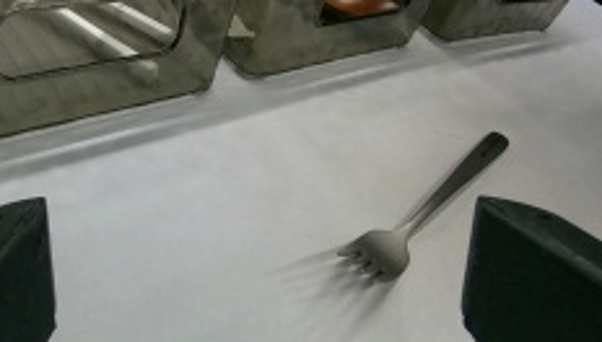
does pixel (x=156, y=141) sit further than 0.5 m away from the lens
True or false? false
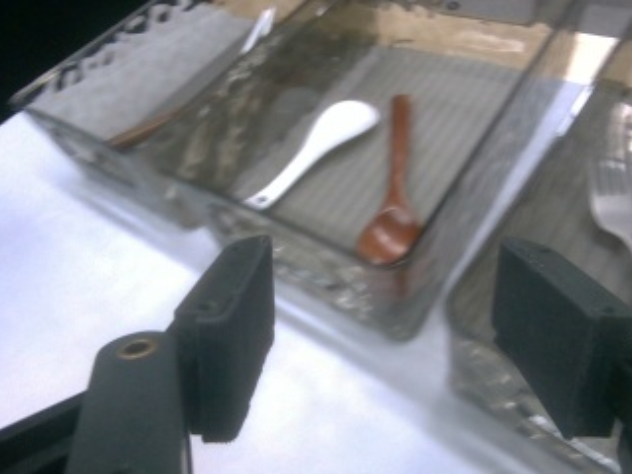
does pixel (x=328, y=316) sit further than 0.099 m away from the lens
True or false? true
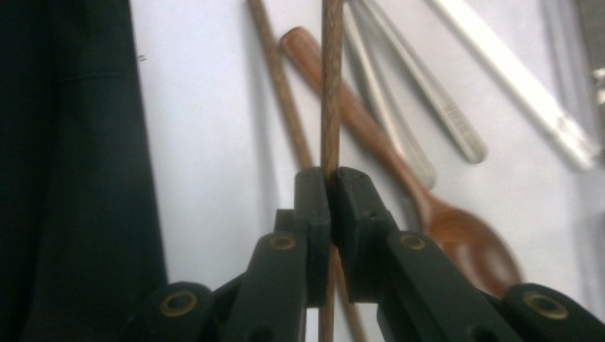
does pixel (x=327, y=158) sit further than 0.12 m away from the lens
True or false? false
